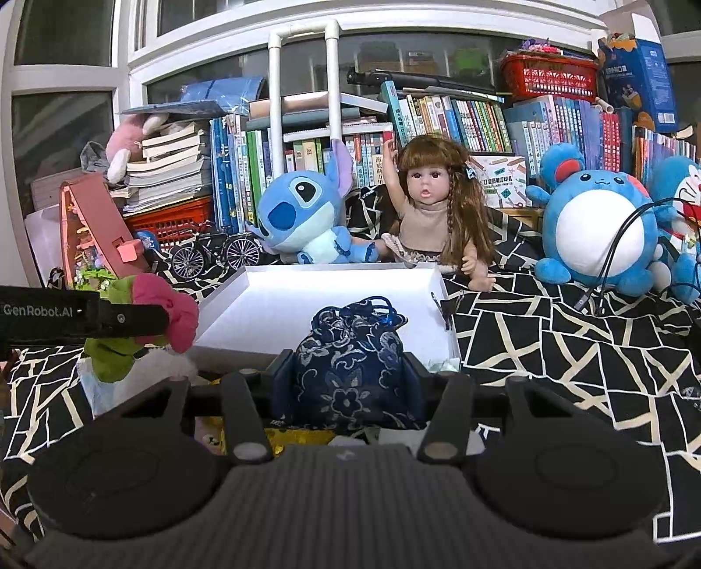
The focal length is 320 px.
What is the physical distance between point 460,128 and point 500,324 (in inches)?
15.84

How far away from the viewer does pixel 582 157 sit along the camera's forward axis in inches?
16.14

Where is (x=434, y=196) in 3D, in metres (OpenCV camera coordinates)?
(0.128, -0.119, 0.451)

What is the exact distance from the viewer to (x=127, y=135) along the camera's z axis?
53.8 centimetres

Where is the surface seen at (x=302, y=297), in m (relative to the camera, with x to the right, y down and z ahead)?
(-0.061, 0.026, 0.451)

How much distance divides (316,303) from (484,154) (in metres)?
0.39

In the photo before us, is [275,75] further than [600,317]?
Yes

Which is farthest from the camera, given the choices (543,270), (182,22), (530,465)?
(182,22)

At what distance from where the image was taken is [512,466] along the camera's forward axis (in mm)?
47

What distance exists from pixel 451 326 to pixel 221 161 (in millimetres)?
494

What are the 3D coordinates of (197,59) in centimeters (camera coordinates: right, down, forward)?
(-39.2, -57.9, 65.4)

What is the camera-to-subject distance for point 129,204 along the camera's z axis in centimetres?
56.9

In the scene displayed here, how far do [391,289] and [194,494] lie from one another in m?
0.42

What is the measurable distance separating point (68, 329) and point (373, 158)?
55.0 cm

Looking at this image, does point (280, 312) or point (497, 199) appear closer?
point (280, 312)

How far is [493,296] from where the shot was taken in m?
0.42

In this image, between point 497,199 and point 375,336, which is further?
point 497,199

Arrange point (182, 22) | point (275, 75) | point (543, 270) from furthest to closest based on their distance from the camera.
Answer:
point (182, 22)
point (275, 75)
point (543, 270)

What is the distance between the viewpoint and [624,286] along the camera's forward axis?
1.144ft

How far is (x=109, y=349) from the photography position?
0.16m

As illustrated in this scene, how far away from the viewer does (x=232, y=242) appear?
1.877ft

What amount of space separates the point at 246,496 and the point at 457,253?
465 millimetres

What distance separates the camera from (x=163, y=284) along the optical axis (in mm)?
194
